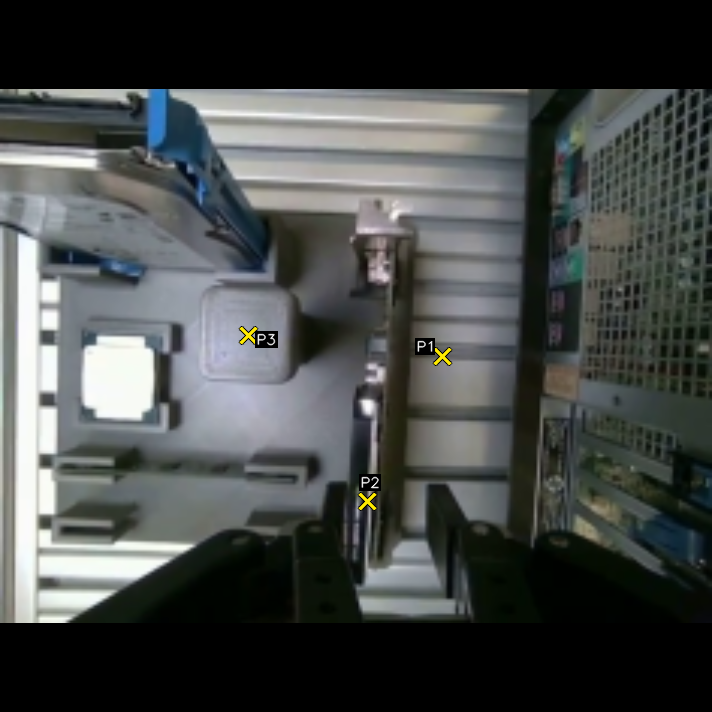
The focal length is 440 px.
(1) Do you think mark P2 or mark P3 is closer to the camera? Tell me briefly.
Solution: The closer one is mark P3.
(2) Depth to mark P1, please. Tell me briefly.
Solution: The camera is 278 mm from mark P1.
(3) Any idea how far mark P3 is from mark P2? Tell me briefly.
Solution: My estimate is 106 mm.
